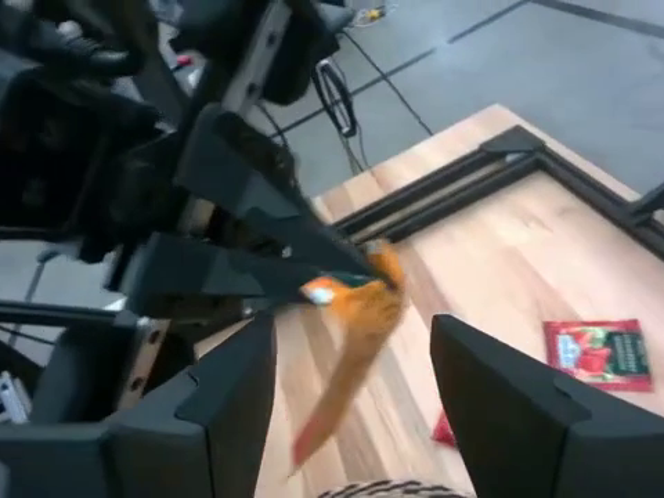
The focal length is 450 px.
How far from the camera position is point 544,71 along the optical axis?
2233mm

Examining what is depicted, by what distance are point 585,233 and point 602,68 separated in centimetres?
200.1

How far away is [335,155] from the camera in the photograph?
223.1 centimetres

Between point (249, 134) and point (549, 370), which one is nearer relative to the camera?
point (549, 370)

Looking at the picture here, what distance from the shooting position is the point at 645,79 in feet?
6.228

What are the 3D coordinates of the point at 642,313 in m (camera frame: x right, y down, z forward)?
(0.277, 0.058, 0.410)

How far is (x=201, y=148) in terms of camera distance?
0.465 feet

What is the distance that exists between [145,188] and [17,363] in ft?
1.828

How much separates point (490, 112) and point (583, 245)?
306 millimetres

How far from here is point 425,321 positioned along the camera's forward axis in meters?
0.494

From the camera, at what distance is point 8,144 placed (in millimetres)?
116

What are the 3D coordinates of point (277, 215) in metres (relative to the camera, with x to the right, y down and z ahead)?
(-0.018, -0.011, 0.146)

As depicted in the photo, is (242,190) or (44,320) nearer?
(242,190)

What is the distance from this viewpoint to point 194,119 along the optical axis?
0.155 metres

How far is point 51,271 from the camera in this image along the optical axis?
2809mm

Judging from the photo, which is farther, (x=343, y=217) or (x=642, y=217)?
(x=343, y=217)

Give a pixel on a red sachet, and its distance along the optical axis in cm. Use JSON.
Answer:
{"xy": [598, 345], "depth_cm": 40.7}

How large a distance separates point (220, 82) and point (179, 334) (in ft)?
0.348
